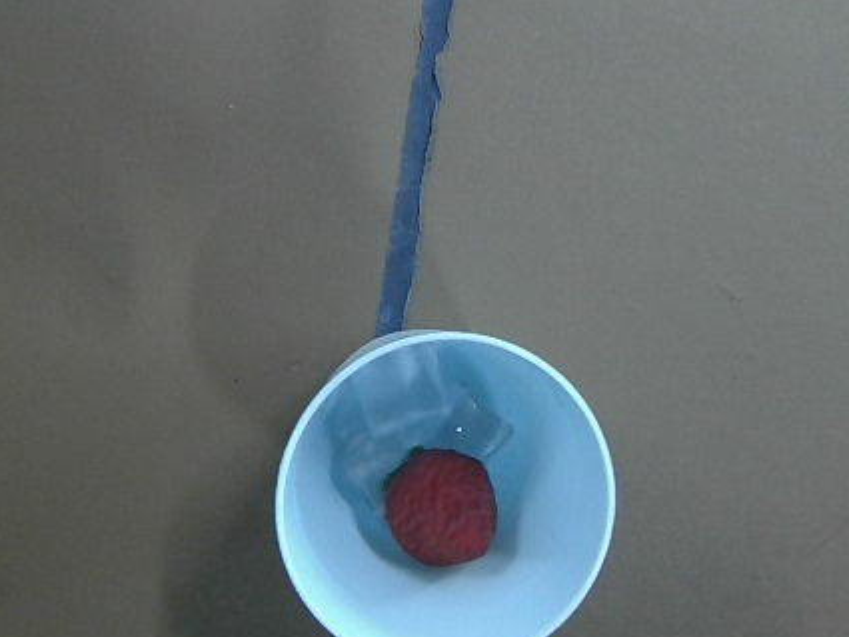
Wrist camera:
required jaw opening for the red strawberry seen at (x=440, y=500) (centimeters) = 3.1
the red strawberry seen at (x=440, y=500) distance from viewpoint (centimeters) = 26.3
